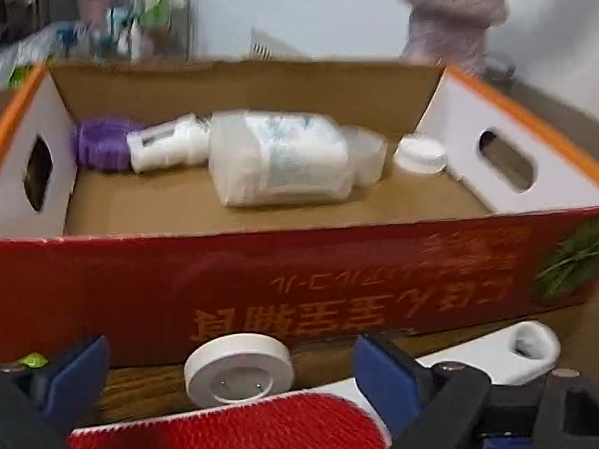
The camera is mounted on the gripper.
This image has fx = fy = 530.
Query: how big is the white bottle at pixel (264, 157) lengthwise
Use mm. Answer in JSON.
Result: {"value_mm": 88}
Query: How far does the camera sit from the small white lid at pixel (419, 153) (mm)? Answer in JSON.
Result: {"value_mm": 378}
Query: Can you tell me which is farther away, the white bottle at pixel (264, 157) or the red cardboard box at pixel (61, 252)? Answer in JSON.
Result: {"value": "white bottle"}
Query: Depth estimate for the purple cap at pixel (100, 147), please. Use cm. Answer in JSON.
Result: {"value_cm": 34.4}
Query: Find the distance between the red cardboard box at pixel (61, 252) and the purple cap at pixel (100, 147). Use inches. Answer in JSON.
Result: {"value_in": 7.2}
